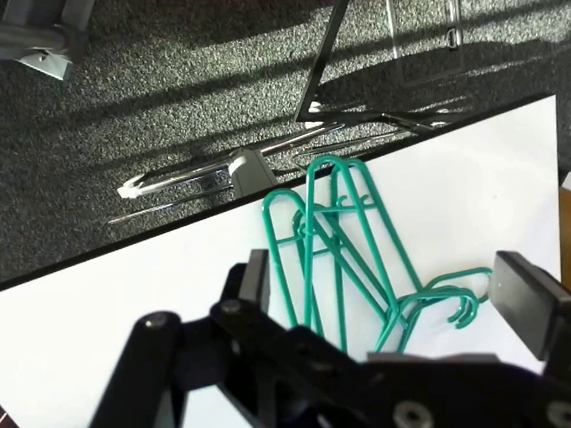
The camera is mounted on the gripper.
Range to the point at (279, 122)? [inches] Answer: 46.2
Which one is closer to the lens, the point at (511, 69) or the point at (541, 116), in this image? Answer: point at (541, 116)
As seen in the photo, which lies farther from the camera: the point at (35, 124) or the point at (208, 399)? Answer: point at (35, 124)
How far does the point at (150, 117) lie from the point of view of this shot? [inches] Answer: 43.5
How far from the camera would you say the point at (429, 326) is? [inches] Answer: 22.5
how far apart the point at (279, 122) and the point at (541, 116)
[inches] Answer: 30.5
